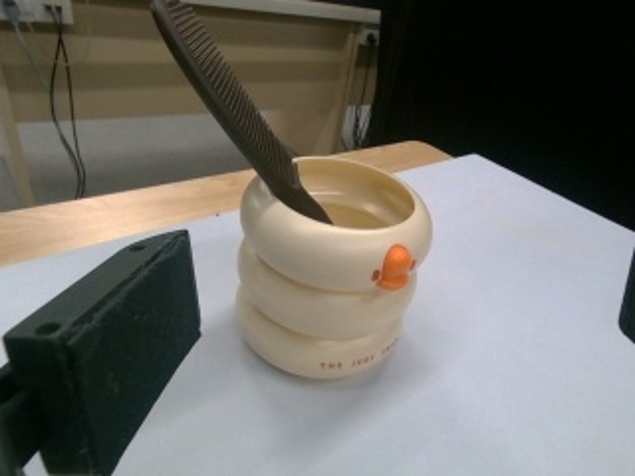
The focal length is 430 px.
Q1. From which side of the photo should a sideways-moving cover start so that the comb stays visible longer than the cup, left or right?
A1. right

Q2. Suppose the comb gets carried past the cup to its far side. Would it go left or right across the image?
A2. right

